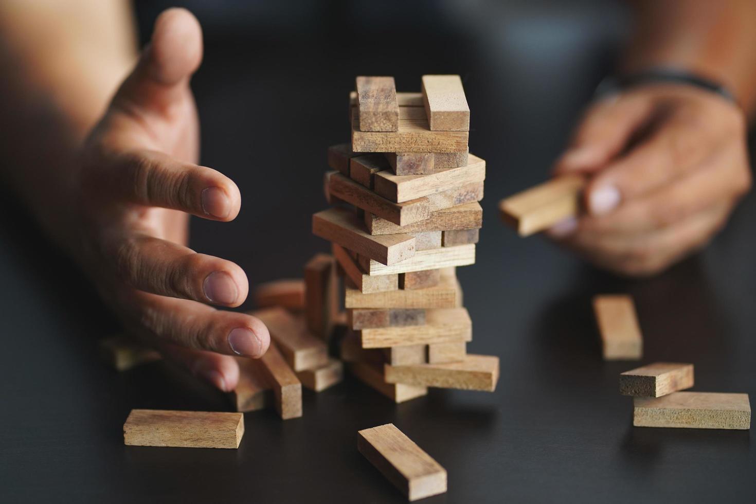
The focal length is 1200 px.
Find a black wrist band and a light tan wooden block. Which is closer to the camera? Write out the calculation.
Black wrist band: pixel (661, 78), depth ≈ 63.0 cm
Light tan wooden block: pixel (183, 429), depth ≈ 42.1 cm
Comparison: 42.1 < 63.0
Closer to the camera: light tan wooden block
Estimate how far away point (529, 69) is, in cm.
85.4
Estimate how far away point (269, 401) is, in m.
0.450
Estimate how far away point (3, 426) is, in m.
0.436
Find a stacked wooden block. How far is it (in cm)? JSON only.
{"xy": [408, 236], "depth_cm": 42.2}
